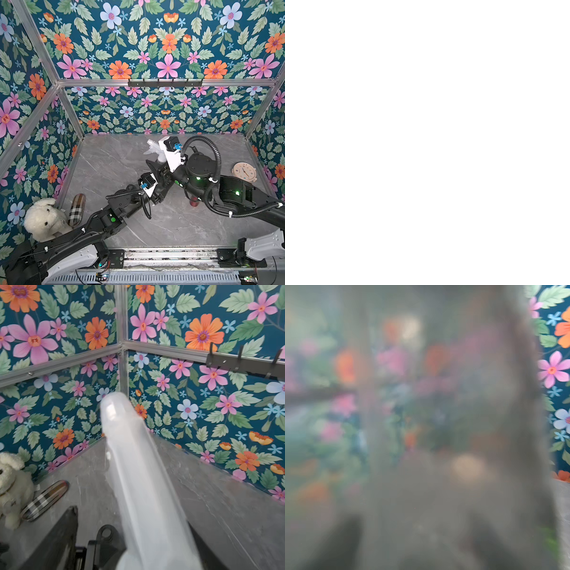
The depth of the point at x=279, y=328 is 43.2cm.
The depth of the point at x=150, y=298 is 57.7cm.
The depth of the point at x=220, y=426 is 64.5cm.
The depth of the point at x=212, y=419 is 65.2cm.
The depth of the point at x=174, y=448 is 79.4cm.
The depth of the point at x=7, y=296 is 35.8cm.
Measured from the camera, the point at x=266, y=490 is 64.5cm away.
